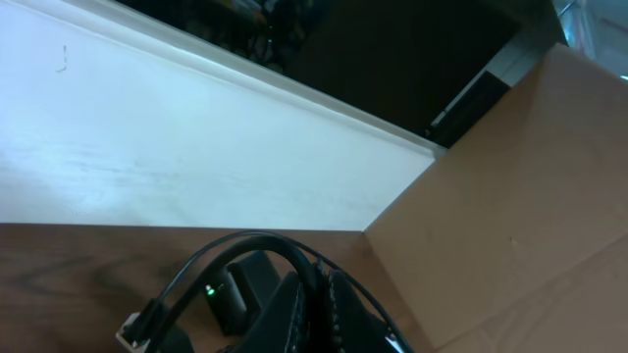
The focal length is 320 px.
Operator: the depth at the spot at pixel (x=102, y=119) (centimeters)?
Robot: 44.4
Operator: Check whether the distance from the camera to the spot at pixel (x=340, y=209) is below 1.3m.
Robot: yes
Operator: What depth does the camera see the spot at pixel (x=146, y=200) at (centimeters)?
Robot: 58.6
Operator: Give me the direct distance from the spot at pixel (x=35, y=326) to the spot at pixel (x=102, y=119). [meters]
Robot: 0.296
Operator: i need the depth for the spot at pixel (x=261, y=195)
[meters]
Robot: 0.732
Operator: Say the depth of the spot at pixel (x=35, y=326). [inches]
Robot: 16.9
